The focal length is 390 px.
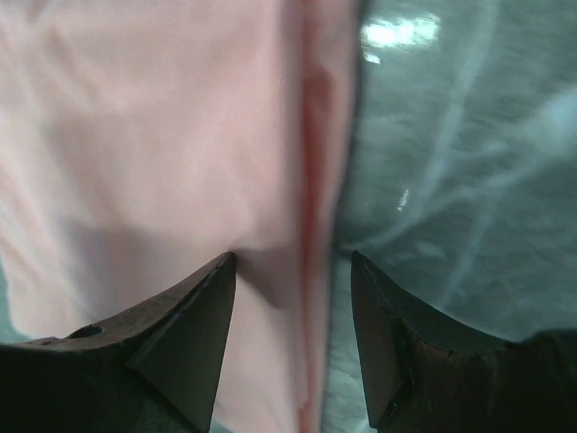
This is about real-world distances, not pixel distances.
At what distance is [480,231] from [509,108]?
0.038 metres

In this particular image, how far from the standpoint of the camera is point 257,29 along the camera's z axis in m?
0.117

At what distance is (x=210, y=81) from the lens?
13.0 centimetres

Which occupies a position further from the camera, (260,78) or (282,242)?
(282,242)

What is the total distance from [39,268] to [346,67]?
0.203 metres

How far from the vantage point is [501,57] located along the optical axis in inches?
3.96

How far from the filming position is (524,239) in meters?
0.115

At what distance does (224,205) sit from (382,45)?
0.078 m

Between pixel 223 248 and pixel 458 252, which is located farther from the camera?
pixel 223 248

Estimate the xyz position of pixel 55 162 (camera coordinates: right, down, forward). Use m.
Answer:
(-0.101, -0.024, 0.172)

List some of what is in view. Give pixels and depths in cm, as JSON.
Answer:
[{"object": "pink t-shirt", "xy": [131, 129], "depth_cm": 15.0}]

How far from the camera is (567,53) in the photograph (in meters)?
0.093

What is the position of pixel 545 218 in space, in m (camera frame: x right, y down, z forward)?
(0.076, 0.001, 0.109)

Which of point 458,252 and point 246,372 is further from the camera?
point 246,372

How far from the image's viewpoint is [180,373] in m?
0.088

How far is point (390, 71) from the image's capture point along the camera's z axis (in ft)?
0.384

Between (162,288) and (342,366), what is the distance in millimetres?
91

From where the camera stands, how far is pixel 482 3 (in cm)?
9.8
